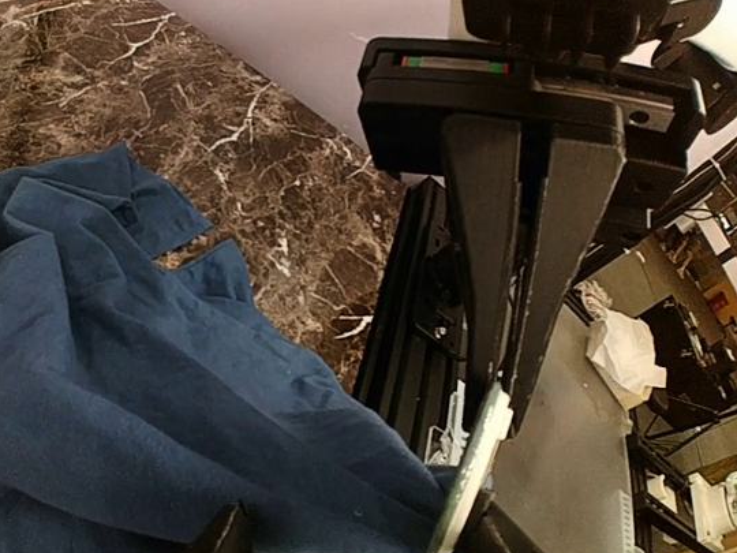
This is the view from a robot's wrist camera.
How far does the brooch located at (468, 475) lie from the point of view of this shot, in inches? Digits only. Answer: 3.5
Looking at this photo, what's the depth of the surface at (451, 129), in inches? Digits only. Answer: 4.4
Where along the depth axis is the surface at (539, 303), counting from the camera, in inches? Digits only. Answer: 4.2
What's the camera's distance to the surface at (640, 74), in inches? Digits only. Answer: 4.3
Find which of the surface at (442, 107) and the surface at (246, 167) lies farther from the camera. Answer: surface at (246, 167)
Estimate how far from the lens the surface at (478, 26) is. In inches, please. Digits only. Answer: 3.1
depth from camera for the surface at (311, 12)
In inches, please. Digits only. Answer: 21.9
